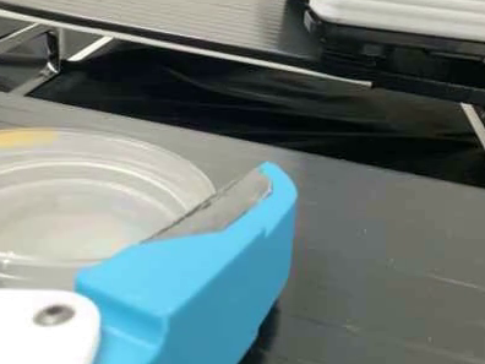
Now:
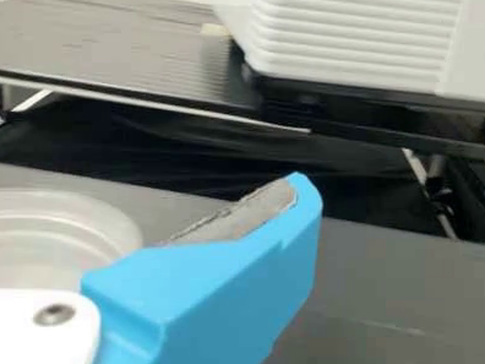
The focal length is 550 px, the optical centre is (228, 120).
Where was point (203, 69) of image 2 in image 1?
[260, 18]
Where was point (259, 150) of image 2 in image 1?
[312, 107]
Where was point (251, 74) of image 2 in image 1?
[313, 21]
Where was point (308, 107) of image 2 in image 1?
[370, 58]
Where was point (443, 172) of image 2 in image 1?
out of view
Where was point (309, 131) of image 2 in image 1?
[369, 84]
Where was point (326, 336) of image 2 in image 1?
[397, 291]
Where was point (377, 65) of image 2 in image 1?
[454, 12]
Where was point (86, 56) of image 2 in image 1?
[141, 3]
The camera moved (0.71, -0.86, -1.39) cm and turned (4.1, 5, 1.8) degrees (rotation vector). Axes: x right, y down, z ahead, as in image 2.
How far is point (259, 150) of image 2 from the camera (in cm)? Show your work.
In image 1: (312, 107)
Lens distortion: small
With the camera's turn undone = (312, 107) rotated by (-4.1, -5, -1.8) degrees = (264, 144)
Parallax in y = 144 - 150 = -6 px, too small to triangulate
Depth by eye ≈ 86.1 cm
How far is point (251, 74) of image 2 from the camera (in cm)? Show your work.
In image 1: (313, 21)
Lens distortion: small
With the camera's turn undone = (313, 21) rotated by (-4.1, -5, -1.8) degrees = (261, 60)
Parallax in y = 60 - 74 = -14 px
Pixels from centre = 60 - 120 = -60 px
Depth = (focal length × move down - pixels from centre × move ahead) / parallax = (550 × (-0.86) - (-60) × (-1.39)) / (-14) = (-473 - 83.4) / (-14) = -556.4 / (-14) = 39.7 cm
